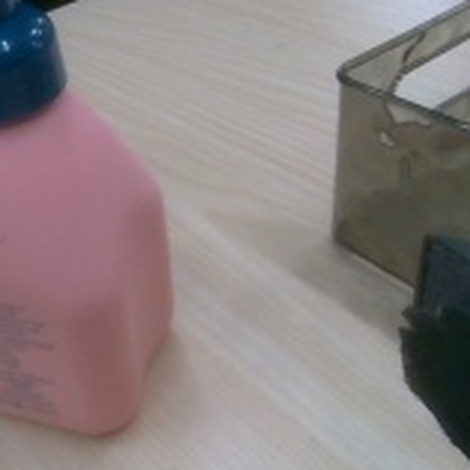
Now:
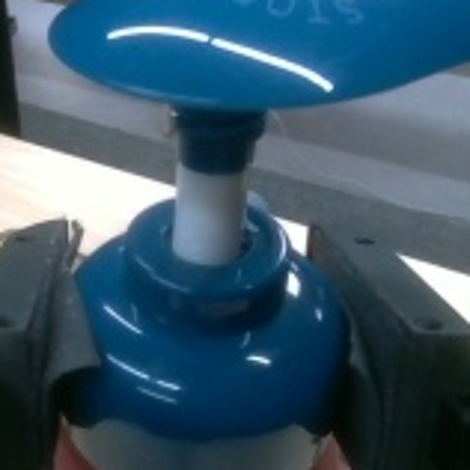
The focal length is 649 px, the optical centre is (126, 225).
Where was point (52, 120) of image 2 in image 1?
hidden
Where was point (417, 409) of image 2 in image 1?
on the gripper
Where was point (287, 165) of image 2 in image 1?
out of view
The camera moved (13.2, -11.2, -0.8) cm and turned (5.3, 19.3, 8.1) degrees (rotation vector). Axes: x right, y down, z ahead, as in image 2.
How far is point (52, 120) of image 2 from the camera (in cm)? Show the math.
Same point in image 1: hidden, so can't triangulate
Estimated depth: about 219.8 cm
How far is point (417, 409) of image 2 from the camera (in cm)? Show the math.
Same point in image 1: it moves with the camera, so can't triangulate
Estimated depth: about 6.7 cm
